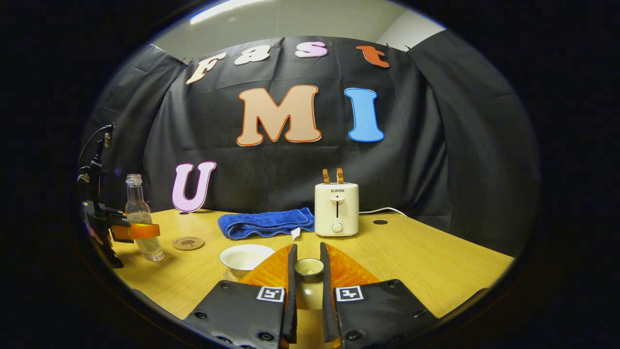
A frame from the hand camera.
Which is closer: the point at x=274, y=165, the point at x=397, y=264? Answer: The point at x=397, y=264
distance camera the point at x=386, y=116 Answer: 71.3 cm
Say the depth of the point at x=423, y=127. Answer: 67.7 cm
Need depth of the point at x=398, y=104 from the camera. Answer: 69.6 cm
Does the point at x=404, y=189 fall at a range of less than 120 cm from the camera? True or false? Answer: True
